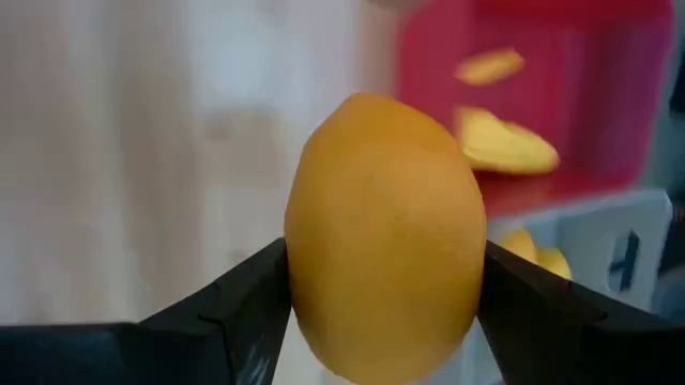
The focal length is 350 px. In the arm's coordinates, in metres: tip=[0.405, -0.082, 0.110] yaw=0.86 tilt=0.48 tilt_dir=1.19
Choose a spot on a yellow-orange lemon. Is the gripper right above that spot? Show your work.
Yellow-orange lemon: at (385, 235)
Where the gripper would land: (381, 253)
Error right in the picture ~ -0.014 m
Error up in the picture ~ 0.015 m
Picture right, in the arm's axes = (cos(yaw), sin(yaw)) = (cos(0.86), sin(0.86)) = (0.652, 0.758)
Picture up, in the arm's axes = (-sin(yaw), cos(yaw)) = (-0.758, 0.652)
Move = error right * picture right + error up * picture up = -0.014 * (0.652, 0.758) + 0.015 * (-0.758, 0.652) = (-0.020, -0.001) m
New position = tip + move = (0.405, -0.082) + (-0.020, -0.001) = (0.385, -0.083) m
Distance to move = sqrt((-0.020)**2 + (-0.001)**2) = 0.02002 m
Lined up (within 0.02 m)? 0.02002 >= 0.02, so no
